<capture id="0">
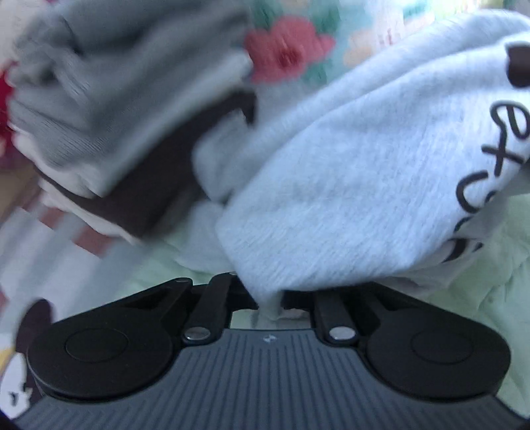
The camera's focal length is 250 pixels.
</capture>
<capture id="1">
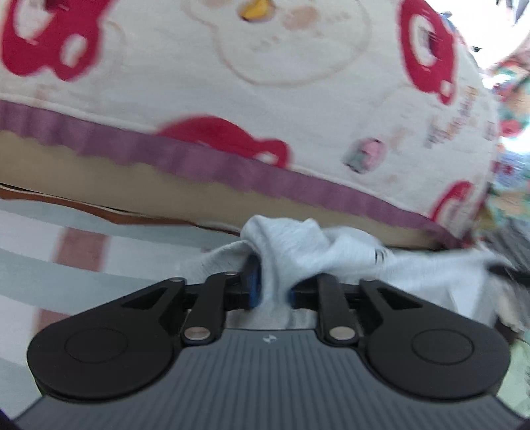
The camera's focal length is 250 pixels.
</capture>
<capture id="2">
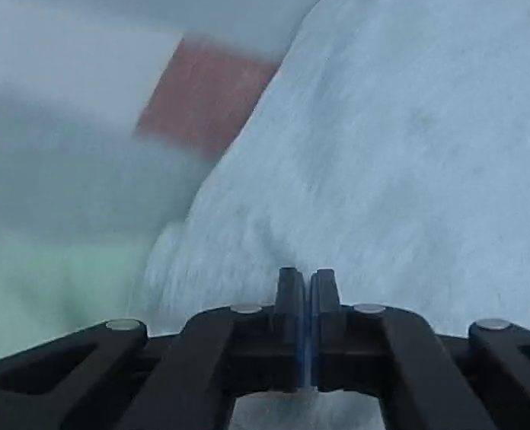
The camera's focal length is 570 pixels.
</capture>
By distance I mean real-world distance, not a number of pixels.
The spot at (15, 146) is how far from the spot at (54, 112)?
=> Roughly 2.7 centimetres
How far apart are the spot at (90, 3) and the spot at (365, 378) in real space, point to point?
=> Roughly 27.0 centimetres
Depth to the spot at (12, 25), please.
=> Roughly 27.7 centimetres
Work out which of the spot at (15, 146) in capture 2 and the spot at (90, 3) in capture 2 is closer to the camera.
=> The spot at (15, 146) in capture 2
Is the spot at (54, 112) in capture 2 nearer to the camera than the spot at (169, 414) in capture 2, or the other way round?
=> The spot at (169, 414) in capture 2
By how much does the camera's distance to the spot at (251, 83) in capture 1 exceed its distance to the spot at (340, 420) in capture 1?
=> Roughly 25.2 centimetres
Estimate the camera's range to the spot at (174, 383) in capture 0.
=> Roughly 4.4 centimetres
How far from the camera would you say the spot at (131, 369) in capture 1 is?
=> Roughly 4.4 centimetres
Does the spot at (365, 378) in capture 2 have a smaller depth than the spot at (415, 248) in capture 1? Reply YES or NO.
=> YES
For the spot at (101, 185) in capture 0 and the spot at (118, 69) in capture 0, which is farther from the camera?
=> The spot at (101, 185) in capture 0
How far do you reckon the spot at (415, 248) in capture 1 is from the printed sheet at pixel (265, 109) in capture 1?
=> Roughly 56.1 centimetres
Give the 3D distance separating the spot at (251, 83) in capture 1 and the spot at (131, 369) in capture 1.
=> Roughly 32.2 centimetres
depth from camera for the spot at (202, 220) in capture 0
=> Roughly 26.1 centimetres
